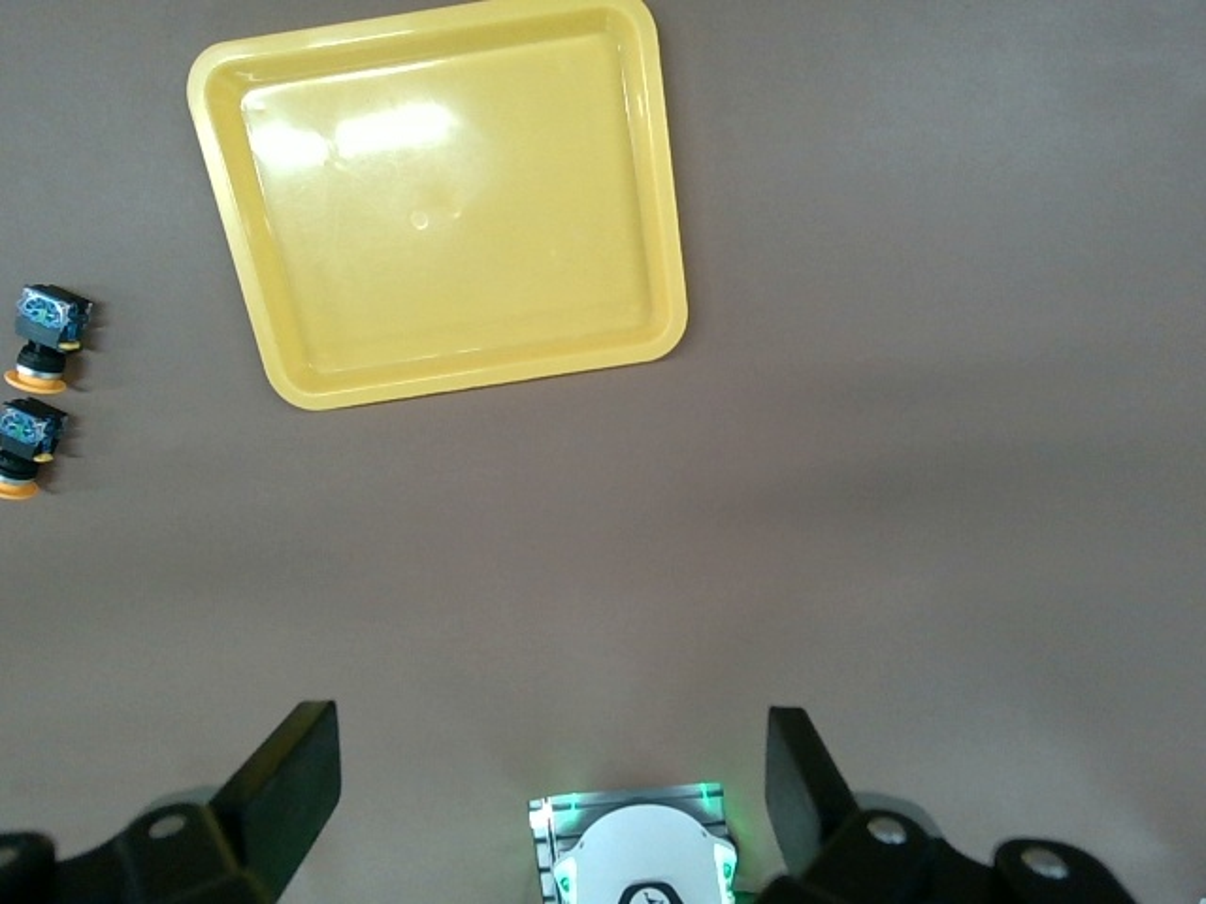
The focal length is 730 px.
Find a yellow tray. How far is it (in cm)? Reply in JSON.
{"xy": [445, 198], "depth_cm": 56.4}
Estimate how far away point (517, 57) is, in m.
0.54
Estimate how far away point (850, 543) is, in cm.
65.8
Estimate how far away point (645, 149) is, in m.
0.54
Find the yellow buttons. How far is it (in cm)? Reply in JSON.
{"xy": [27, 445], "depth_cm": 58.5}
